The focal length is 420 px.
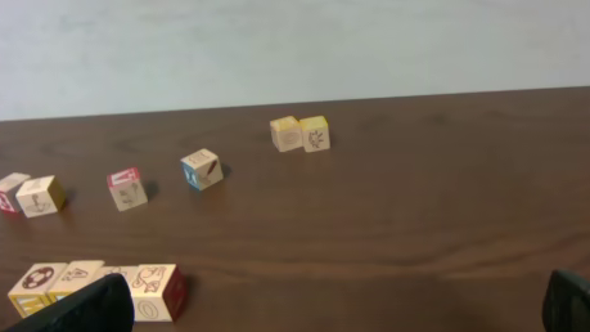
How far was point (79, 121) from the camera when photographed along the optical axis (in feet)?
2.183

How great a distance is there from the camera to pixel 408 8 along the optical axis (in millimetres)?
523

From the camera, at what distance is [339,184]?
42.9 centimetres

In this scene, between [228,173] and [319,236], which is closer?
[319,236]

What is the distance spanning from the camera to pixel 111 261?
37.9cm

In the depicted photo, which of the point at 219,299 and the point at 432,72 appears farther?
the point at 432,72

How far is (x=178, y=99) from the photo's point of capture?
643 mm

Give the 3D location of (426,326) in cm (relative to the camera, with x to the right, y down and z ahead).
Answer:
(8.9, 10.7, 27.6)

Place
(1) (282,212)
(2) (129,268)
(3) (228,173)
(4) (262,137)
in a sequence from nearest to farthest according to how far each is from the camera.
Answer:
(2) (129,268), (1) (282,212), (3) (228,173), (4) (262,137)

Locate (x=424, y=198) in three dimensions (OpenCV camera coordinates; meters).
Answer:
(0.124, 0.031, 0.389)

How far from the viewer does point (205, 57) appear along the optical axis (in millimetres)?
601

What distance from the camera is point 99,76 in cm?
64.2

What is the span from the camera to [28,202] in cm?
44.6

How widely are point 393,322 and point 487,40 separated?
414 millimetres

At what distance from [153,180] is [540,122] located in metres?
0.460

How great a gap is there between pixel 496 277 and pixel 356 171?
0.185 meters

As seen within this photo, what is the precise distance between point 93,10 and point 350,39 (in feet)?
1.168

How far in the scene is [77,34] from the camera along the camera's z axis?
2.009 ft

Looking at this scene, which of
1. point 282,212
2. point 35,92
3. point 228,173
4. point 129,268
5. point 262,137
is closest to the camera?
point 129,268

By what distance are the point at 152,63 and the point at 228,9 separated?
14.4 cm

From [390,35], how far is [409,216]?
0.923ft

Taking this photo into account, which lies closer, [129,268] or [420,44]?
[129,268]

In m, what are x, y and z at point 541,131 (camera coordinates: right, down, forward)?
(0.288, -0.039, 0.460)
